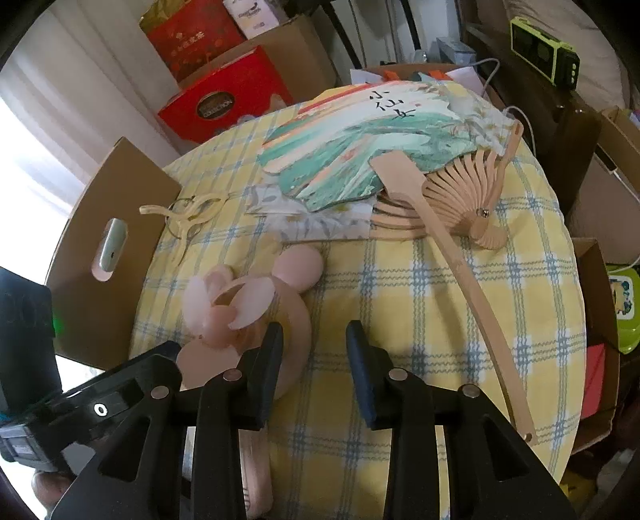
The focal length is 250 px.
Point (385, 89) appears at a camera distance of 0.207 metres.
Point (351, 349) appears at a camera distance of 0.098 metres.
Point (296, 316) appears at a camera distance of 0.129 metres.
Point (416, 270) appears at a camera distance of 0.129 metres.
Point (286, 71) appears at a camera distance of 0.482 metres.
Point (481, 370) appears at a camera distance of 0.093 metres.
